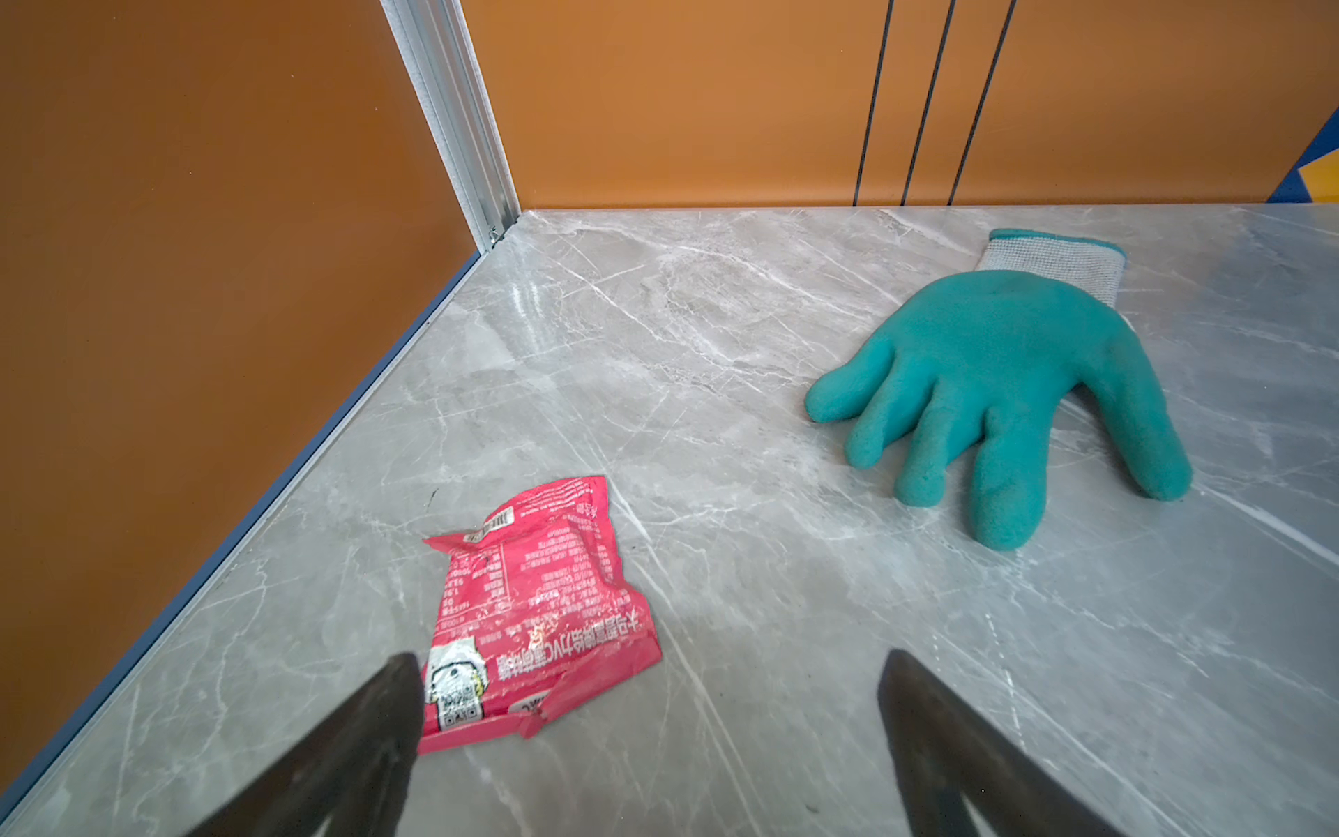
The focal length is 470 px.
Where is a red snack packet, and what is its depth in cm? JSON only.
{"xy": [535, 608], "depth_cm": 16.9}
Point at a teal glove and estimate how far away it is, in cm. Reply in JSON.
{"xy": [999, 392], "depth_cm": 20.6}
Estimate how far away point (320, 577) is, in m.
0.206
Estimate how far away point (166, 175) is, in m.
0.225
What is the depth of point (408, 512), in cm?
22.4
